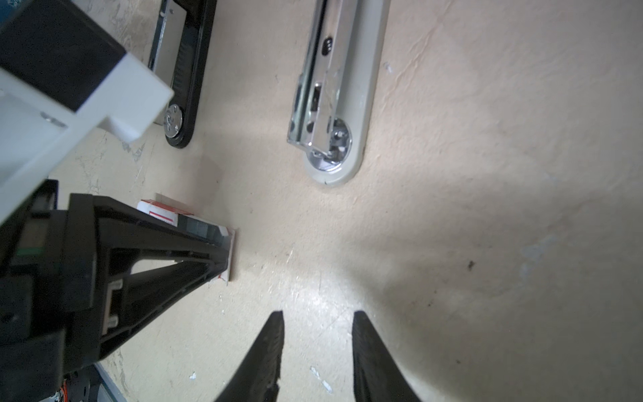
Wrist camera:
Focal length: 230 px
**How far would my fingertips travel in a straight line to get to the chrome magazine near <334, 87> (inches)?**
I'd put it at 4.0 inches.

**In the wrist camera image, what side-to-side and up-down translation aligns the tool tip with the black stapler near <181, 69> (inches)?**
4.6 inches left and 3.6 inches up.

**How much further along its pointing direction must the tool tip go to reach the level of the black stapler near <181, 69> (inches)?**
6.5 inches in the pointing direction.

